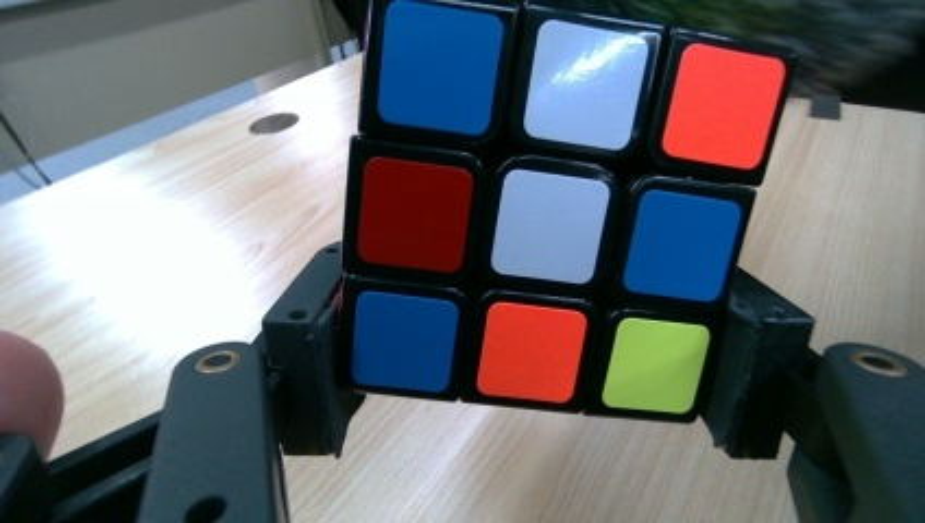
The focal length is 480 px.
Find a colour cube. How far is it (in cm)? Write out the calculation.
Pixel: (559, 147)
Edges: (349, 181), (740, 241)
Apparent size = sqrt((740 - 349)^2 + (241 - 181)^2) = 396 px
Actual size ≈ 6.3 cm
Depth = focal length * actual size / apparent size = 480 * 6.3 / 396 = 7.6 cm
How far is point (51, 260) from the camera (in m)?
0.318
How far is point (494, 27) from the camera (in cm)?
6.8
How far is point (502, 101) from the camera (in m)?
0.071
